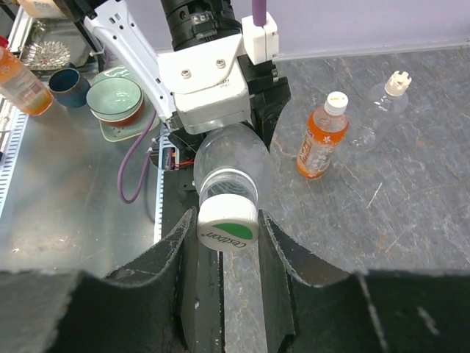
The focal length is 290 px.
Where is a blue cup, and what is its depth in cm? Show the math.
Pixel: (69, 87)
Edge pixels: (57, 100), (82, 76)
Span in pixels = √((82 - 57)² + (100 - 76)²) = 35 px
Real span ≈ 8.2 cm
Depth = focal length · real span / span in pixels = 290 · 8.2 / 35 = 67.9 cm
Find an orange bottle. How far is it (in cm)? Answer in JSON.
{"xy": [20, 86], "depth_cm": 62.5}
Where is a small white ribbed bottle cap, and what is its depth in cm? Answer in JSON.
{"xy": [228, 217], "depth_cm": 12.9}
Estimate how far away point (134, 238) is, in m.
0.571
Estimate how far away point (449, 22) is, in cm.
73.7
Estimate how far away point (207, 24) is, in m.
0.214
